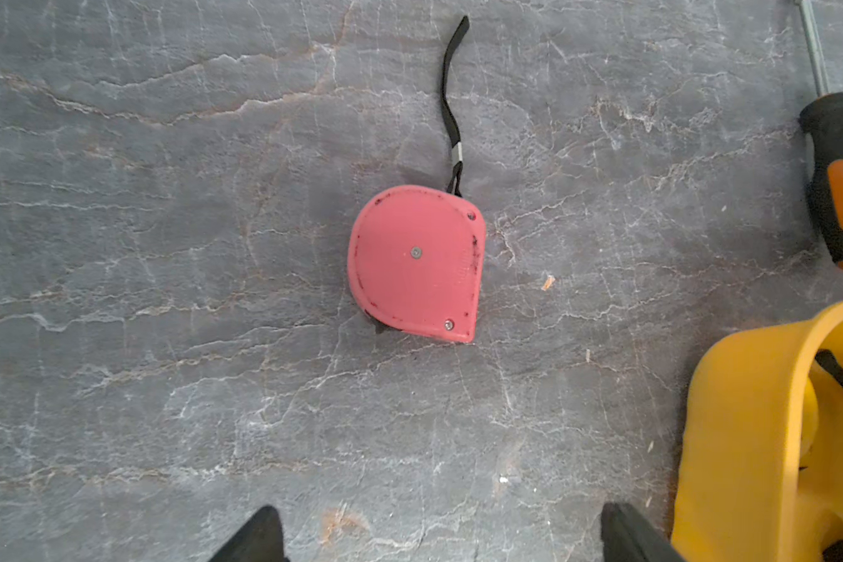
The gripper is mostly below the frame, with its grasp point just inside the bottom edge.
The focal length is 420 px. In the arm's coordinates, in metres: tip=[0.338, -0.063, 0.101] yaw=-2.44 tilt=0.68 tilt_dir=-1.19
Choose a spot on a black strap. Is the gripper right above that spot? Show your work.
Black strap: at (463, 26)
Going straight down, the gripper lands at: (389, 456)
Error right in the picture ≈ 0.034 m
Error up in the picture ≈ 0.195 m
Picture right, in the arm's axes = (cos(yaw), sin(yaw)) = (cos(-2.44), sin(-2.44)) = (-0.764, -0.645)
Picture up, in the arm's axes = (-sin(yaw), cos(yaw)) = (0.645, -0.764)
Move = error right × picture right + error up × picture up = 0.034 × (-0.764, -0.645) + 0.195 × (0.645, -0.764) = (0.100, -0.171) m
New position = tip + move = (0.338, -0.063) + (0.100, -0.171) = (0.438, -0.234) m
Distance to move = √(0.100² + (-0.171)²) = 0.198 m
Lined up (within 0.02 m)? 0.198 ≥ 0.02, so no
